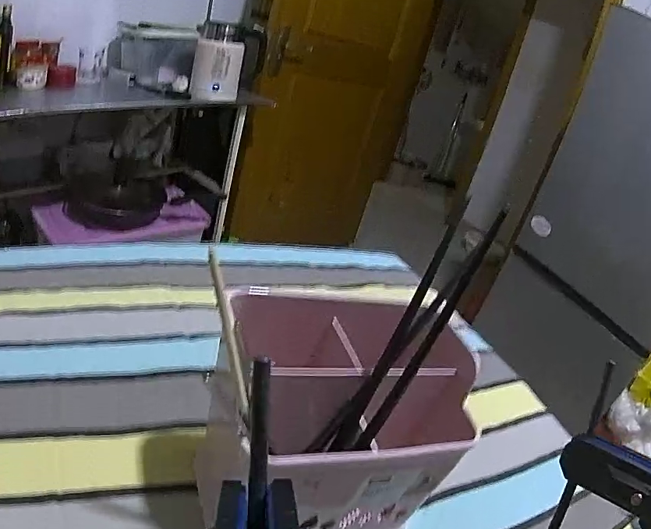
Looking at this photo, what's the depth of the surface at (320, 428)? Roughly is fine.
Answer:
Close to 26 centimetres.
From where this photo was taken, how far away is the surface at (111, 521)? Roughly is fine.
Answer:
Roughly 24 centimetres from the viewpoint.
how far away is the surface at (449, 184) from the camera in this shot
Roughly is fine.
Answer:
I'd estimate 390 centimetres.
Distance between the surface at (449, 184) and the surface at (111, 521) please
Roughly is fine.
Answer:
Approximately 393 centimetres.
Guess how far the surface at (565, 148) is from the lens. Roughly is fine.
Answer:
Close to 112 centimetres.
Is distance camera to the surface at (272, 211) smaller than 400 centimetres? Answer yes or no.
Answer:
Yes
